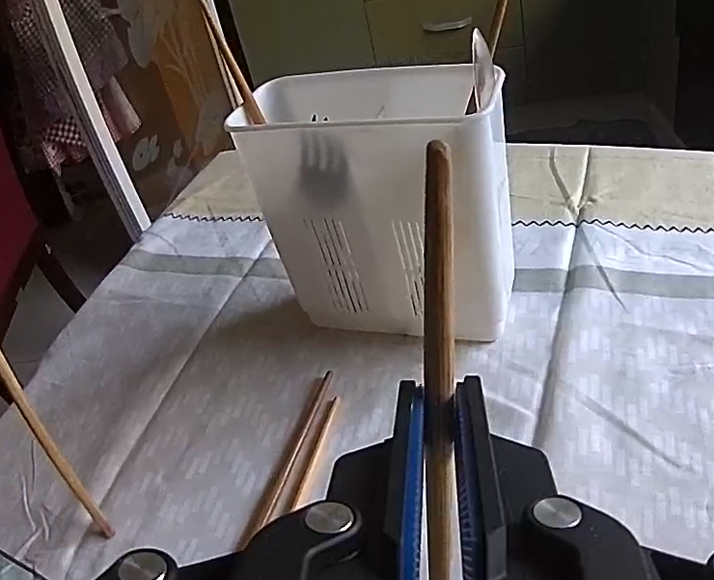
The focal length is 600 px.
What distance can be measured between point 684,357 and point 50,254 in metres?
1.421

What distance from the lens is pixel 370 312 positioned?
0.369m

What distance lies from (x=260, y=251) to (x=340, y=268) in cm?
14.9

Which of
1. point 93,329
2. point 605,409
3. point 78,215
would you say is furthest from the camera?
point 78,215

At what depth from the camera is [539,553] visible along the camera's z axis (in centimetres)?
7.0

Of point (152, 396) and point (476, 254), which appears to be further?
point (152, 396)

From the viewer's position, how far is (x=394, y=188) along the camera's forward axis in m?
0.290

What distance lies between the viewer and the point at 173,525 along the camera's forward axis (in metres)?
0.311

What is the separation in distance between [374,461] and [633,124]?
75.42 inches

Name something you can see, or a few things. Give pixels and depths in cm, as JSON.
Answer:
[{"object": "basket", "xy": [377, 220], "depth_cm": 30.9}]

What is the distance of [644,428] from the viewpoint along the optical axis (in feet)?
0.931

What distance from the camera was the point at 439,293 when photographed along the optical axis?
0.127m

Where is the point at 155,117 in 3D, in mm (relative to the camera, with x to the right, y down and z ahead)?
(-441, -363, 1195)

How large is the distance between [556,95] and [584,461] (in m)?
1.746

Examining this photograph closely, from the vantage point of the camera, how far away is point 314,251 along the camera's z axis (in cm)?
34.5

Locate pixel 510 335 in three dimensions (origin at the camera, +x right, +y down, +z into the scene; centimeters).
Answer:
(9.4, 2.8, 35.7)

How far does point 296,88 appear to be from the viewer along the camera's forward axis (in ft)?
1.098

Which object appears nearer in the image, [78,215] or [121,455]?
[121,455]
